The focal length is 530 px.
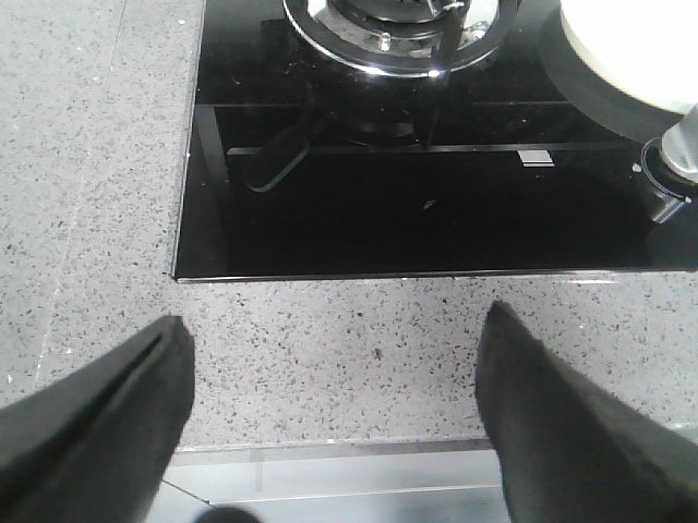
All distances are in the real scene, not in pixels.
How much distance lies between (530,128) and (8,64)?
358 mm

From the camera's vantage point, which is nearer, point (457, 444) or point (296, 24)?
point (457, 444)

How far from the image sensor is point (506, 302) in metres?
0.296

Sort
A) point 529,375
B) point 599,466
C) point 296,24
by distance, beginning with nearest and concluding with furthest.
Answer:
point 599,466 < point 529,375 < point 296,24

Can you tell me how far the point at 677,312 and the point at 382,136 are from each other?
19.9 cm

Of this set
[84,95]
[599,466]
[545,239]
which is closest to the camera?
[599,466]

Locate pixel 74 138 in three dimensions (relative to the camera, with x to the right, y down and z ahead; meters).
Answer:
(-0.173, -0.062, 0.339)

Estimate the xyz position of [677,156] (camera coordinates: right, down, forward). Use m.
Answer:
(0.200, -0.049, 0.329)

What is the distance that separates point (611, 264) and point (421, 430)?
0.485 ft

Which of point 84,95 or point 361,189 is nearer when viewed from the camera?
point 361,189

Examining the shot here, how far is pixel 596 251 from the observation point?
0.312 meters

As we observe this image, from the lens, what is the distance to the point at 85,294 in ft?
0.939

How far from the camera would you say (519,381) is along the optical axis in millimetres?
98

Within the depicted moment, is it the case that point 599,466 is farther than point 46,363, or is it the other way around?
point 46,363

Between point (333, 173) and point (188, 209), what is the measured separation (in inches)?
3.51

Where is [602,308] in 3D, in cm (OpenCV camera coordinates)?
(13.9, 3.9, 29.6)

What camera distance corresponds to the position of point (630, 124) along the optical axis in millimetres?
364

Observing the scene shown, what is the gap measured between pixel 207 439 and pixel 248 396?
26 mm

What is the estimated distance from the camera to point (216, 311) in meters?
0.285

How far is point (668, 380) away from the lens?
0.277 metres

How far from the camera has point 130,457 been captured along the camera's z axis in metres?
0.084

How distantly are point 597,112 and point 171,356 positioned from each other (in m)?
0.353

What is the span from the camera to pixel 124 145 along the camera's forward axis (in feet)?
1.111
